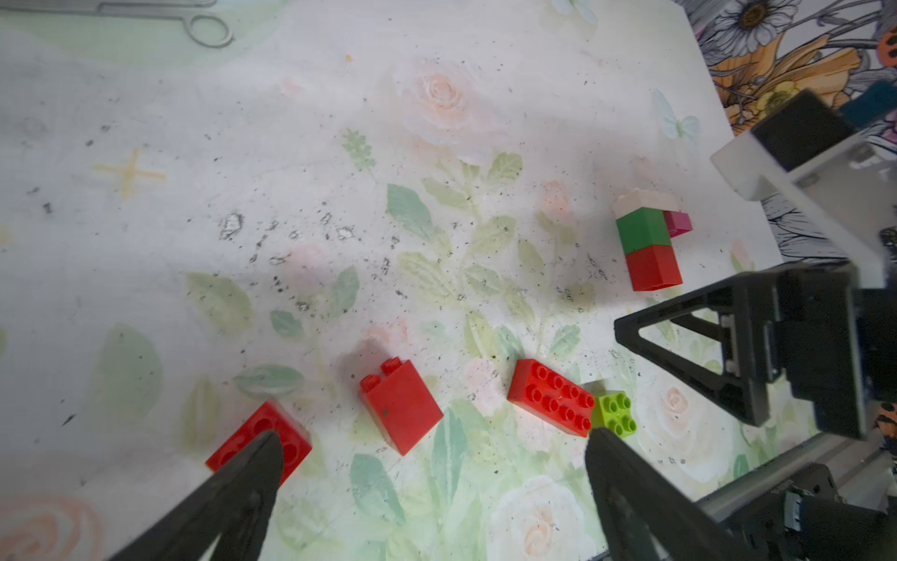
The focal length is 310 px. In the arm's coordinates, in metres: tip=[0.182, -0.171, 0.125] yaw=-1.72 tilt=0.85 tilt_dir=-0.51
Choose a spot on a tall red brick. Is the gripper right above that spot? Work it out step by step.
Tall red brick: at (400, 412)
Spot straight below the gripper: (379, 418)
Gap right in the image ≈ 0.012 m
Gap up in the image ≈ 0.002 m
Image right, in the arm's axes = (cos(yaw), sin(yaw)) = (cos(-1.72), sin(-1.72)) = (-0.149, -0.989)
Image up, in the arm's axes = (-sin(yaw), cos(yaw)) = (0.989, -0.149)
Move = gap right × image right + gap up × image up = 0.012 × (-0.149, -0.989) + 0.002 × (0.989, -0.149) = (0.000, -0.012) m
Target = tip + move = (0.182, -0.171) + (0.000, -0.012) = (0.182, -0.183) m
Length of the move = √(0.000² + (-0.012)²) = 0.012 m
Lined up (within 0.02 m)? 0.012 < 0.02, so yes
